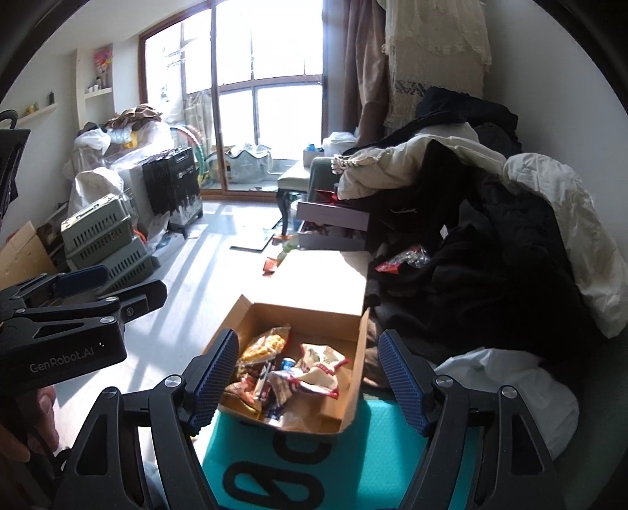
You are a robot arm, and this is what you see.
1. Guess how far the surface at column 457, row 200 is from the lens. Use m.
0.436 metres
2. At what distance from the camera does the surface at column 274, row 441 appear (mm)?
340 millimetres
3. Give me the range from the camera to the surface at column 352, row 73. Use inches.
44.7 inches
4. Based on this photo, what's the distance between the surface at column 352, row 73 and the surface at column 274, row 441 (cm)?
175.0 centimetres
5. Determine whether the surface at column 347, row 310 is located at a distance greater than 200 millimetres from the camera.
yes
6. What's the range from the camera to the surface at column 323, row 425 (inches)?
13.4 inches
